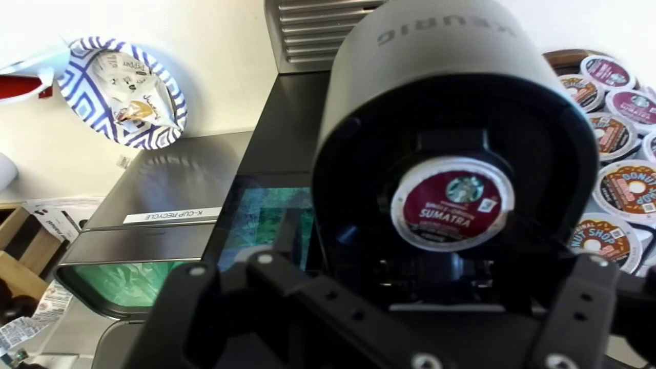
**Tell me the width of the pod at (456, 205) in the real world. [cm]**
5.0

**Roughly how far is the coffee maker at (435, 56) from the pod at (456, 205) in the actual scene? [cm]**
6.1

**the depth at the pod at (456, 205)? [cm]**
15.7

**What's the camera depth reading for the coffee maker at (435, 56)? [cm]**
13.8

